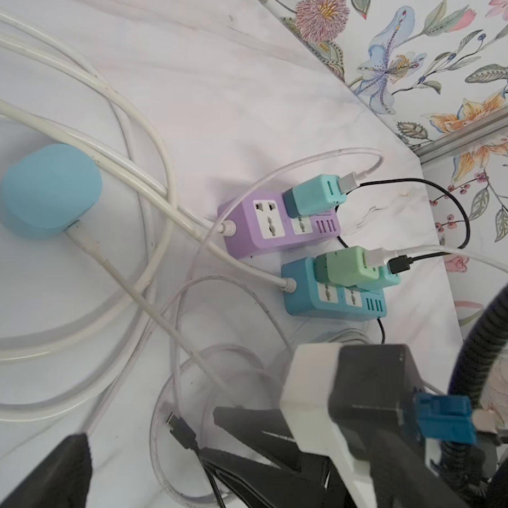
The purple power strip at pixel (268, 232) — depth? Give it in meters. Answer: 0.323 m
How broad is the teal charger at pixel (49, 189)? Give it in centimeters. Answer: 4.2 cm
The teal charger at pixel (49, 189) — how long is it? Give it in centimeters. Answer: 6.0 cm
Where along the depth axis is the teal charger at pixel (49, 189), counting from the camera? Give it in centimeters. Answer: 20.3 cm
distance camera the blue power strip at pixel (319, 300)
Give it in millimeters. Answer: 350 mm
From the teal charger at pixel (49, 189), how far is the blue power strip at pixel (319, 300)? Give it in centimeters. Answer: 24.7 cm
